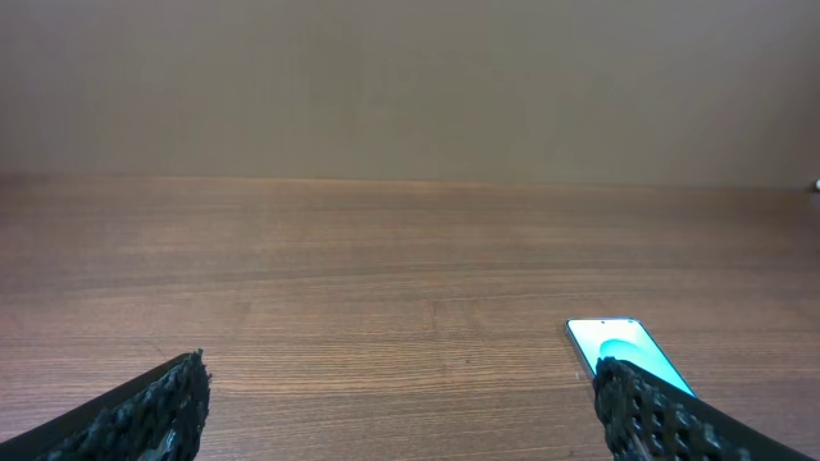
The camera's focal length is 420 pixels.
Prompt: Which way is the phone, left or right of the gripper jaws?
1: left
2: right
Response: 2: right

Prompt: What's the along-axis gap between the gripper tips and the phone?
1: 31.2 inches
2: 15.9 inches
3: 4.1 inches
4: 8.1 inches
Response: 4: 8.1 inches

